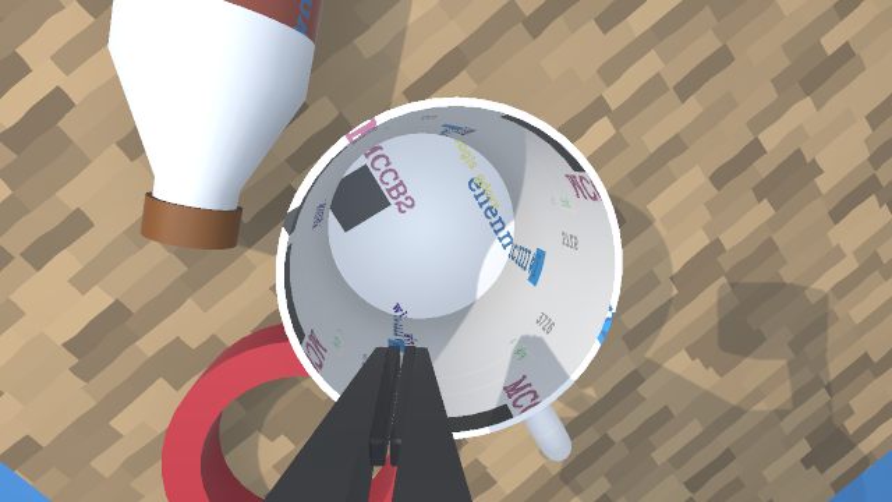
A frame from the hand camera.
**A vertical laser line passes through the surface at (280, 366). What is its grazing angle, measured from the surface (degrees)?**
90

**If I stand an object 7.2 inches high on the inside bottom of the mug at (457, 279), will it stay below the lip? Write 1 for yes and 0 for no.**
0

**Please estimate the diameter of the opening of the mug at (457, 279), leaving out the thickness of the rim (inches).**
3.3

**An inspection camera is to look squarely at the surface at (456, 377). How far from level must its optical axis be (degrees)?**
1

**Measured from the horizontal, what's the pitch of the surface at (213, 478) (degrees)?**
90

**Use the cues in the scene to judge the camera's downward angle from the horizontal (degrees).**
77

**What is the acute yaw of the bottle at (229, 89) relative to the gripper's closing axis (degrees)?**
77

